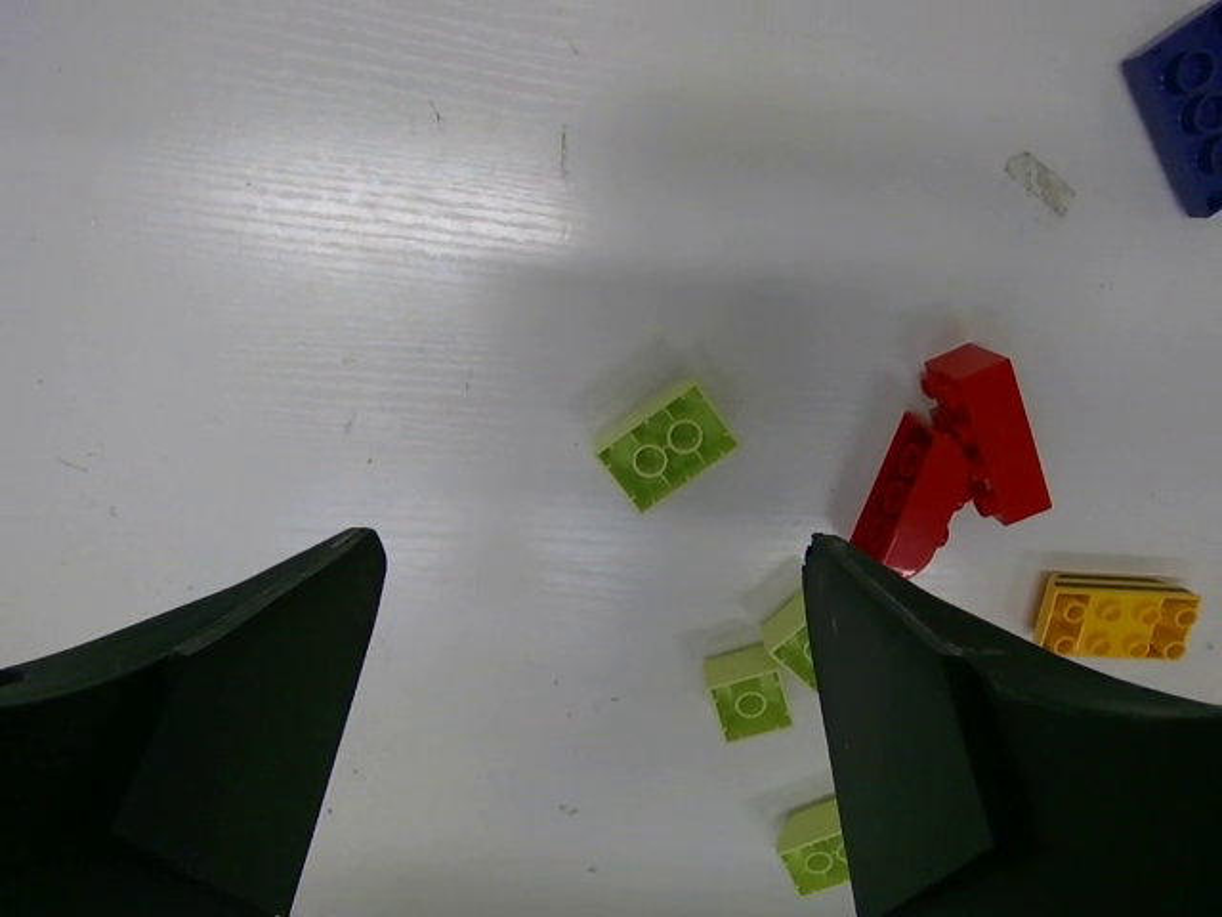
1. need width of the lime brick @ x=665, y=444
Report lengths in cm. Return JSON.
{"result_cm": 4.7}
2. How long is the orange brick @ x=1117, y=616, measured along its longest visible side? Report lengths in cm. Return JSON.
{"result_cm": 6.4}
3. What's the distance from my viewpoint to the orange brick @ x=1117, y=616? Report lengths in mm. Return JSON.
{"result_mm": 309}
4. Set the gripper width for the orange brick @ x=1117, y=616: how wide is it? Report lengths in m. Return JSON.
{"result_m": 0.035}
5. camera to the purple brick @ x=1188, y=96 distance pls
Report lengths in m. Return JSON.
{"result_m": 0.257}
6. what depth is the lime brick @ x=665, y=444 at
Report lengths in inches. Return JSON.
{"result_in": 11.1}
